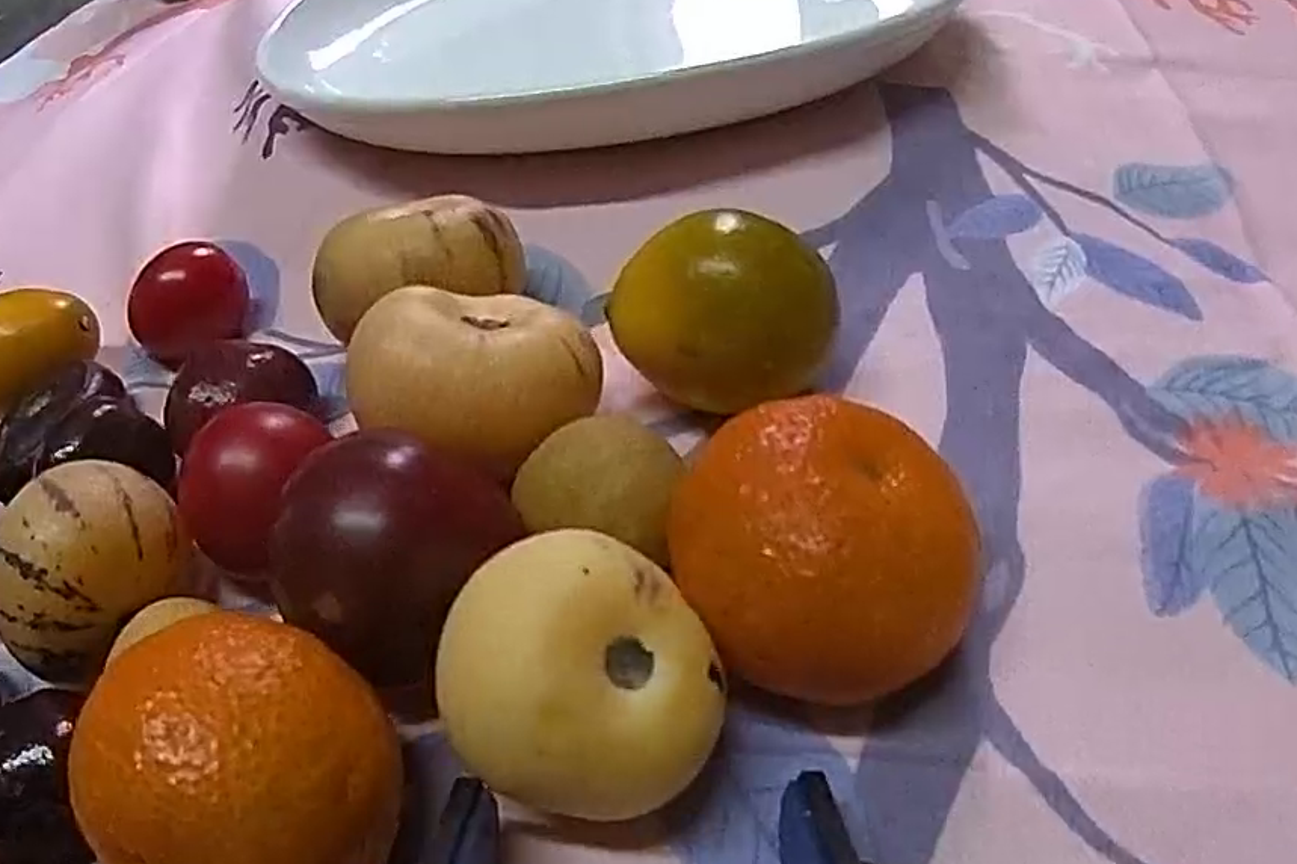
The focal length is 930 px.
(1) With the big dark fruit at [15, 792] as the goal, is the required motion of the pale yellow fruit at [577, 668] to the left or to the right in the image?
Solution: left
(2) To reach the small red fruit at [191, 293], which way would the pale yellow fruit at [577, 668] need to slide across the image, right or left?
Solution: left
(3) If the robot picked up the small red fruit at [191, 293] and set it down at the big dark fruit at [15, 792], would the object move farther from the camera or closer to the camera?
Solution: closer
